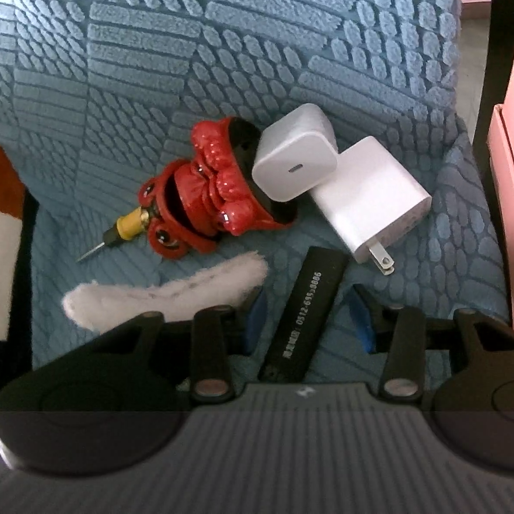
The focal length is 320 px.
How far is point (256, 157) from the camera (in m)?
0.155
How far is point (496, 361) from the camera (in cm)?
5.9
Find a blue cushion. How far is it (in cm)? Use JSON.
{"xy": [258, 35], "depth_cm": 11.1}
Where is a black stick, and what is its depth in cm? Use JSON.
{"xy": [302, 318], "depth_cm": 15.5}
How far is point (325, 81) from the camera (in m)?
0.131
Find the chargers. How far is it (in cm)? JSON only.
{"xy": [371, 205], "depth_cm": 15.2}
